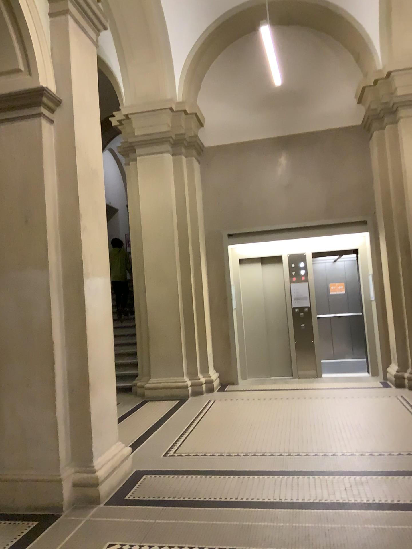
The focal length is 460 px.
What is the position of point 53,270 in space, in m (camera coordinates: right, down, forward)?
(-1.18, 0.01, 3.56)

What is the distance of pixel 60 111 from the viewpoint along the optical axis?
372 centimetres

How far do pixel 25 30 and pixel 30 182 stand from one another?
117 cm

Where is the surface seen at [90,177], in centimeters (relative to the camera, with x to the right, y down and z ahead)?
(-96, -76, 382)

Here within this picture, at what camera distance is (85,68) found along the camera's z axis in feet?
13.0

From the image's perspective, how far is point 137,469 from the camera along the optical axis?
4.06 m

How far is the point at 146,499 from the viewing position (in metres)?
3.41

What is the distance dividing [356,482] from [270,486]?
2.13ft

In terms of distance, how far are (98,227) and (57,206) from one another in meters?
0.38

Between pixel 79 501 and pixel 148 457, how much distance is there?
1.04 m

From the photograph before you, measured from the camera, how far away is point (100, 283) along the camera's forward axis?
3.83m

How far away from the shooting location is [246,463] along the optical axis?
406 centimetres

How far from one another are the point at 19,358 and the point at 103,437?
989 mm

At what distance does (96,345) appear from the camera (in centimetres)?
381

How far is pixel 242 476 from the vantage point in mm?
3758

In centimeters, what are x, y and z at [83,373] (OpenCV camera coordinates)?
(-97, 83, 362)

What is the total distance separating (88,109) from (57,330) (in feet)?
6.23

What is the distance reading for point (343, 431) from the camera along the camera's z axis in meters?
4.58
